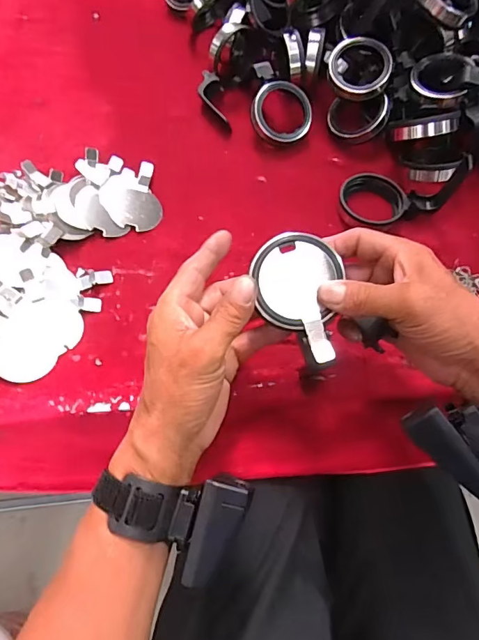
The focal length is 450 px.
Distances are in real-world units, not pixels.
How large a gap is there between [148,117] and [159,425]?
16.44 inches

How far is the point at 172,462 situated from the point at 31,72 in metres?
0.564

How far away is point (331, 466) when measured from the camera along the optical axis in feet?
1.224

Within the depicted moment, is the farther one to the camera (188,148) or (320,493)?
(188,148)

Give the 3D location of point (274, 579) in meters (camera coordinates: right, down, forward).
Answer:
(0.028, 0.207, 0.356)

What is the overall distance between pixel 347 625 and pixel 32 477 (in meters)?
0.321

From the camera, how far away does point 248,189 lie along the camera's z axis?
0.504 meters

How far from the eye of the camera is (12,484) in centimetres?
43.5

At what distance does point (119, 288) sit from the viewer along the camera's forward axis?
438 mm

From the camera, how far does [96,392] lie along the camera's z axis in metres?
0.386

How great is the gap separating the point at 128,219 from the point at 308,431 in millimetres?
281

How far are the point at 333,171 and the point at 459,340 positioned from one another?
29.8 cm

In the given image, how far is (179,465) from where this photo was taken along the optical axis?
298 millimetres

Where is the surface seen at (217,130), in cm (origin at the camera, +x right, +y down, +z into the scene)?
(-2.7, -23.2, 54.6)

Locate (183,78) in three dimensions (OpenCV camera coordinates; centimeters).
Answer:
(-7.5, -32.1, 59.3)

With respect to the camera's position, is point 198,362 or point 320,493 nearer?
point 198,362

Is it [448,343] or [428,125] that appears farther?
[428,125]

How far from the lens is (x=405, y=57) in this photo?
50.4 cm

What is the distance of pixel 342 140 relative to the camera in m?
0.539

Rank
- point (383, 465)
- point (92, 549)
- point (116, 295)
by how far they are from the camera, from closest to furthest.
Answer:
1. point (92, 549)
2. point (383, 465)
3. point (116, 295)

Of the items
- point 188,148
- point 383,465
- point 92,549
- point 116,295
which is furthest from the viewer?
point 188,148

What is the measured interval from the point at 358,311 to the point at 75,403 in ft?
0.802

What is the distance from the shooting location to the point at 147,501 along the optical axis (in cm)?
27.8
